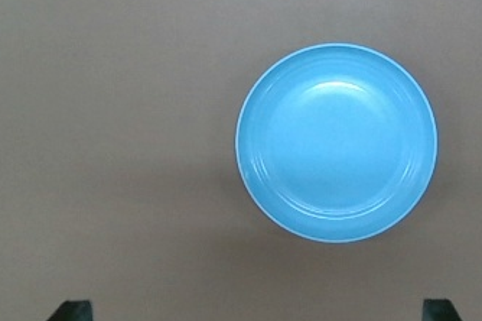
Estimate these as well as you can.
the blue plate at x=336, y=133 lateral side:
right
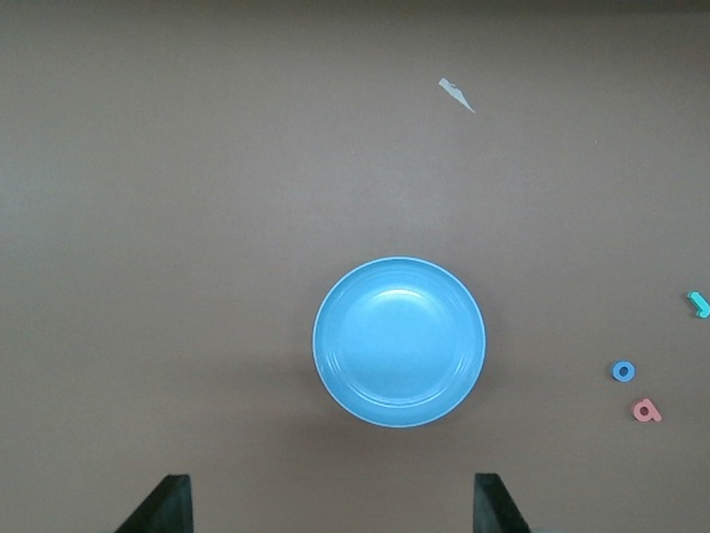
the blue plate at x=398, y=327 lateral side:
right
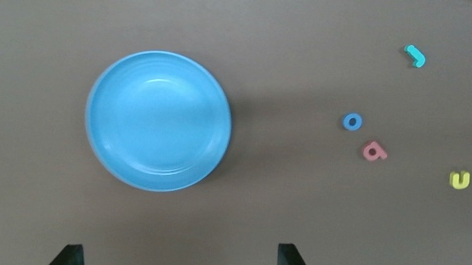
the blue plate at x=159, y=121 lateral side:
left
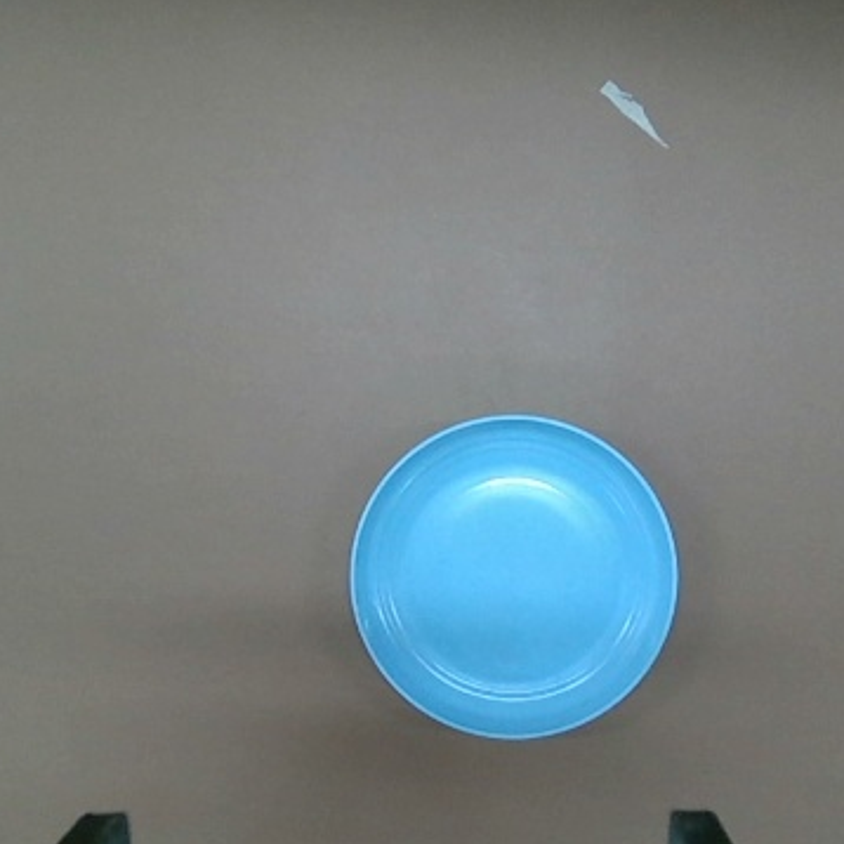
the blue plate at x=512, y=548 lateral side:
right
